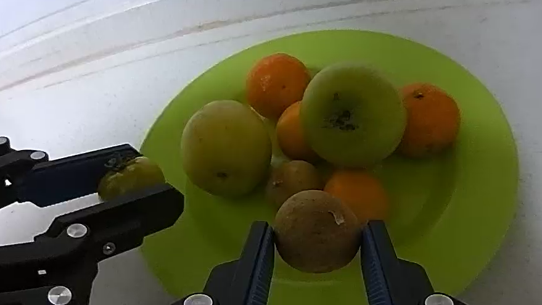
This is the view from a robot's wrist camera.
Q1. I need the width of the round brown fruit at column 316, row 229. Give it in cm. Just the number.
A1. 2.6

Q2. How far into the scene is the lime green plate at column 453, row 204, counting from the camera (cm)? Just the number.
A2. 17.7

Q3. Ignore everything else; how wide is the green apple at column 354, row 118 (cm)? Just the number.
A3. 4.8

